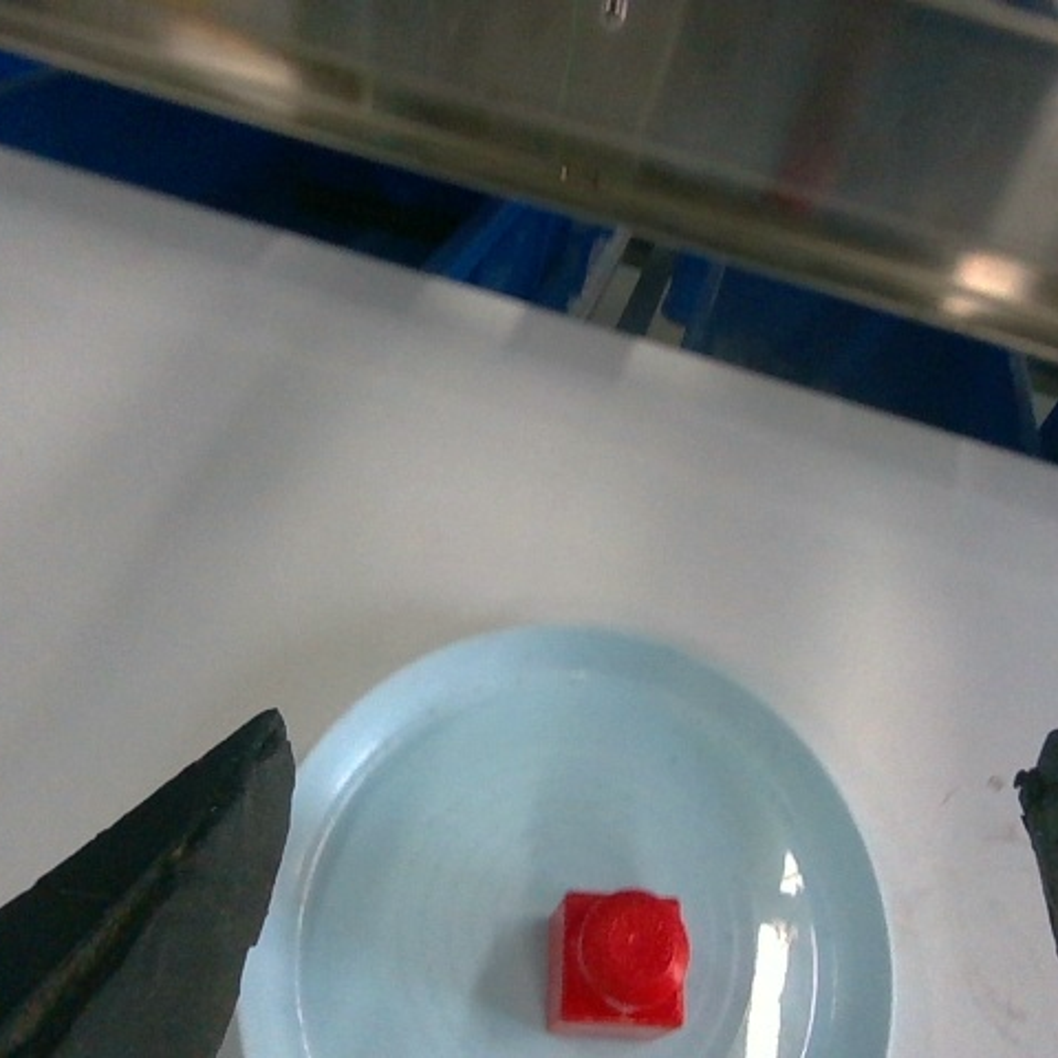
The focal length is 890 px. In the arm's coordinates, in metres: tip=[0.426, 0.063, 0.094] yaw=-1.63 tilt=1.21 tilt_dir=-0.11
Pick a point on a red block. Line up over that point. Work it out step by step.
Red block: at (620, 957)
Spot straight below the gripper: (526, 1037)
Error right in the image: about 0.016 m
Error up in the image: about 0.008 m
Image right, in the arm's axes = (cos(yaw), sin(yaw)) = (cos(-1.63), sin(-1.63)) = (-0.059, -0.998)
Image up, in the arm's axes = (-sin(yaw), cos(yaw)) = (0.998, -0.059)
Move = error right * image right + error up * image up = 0.016 * (-0.059, -0.998) + 0.008 * (0.998, -0.059) = (0.007, -0.016) m
New position = tip + move = (0.426, 0.063) + (0.007, -0.016) = (0.433, 0.047) m
Length of the move = sqrt(0.007^2 + (-0.016)^2) = 0.017 m
Lined up before moving (within 0.02 m)? 0.017 < 0.02, so yes
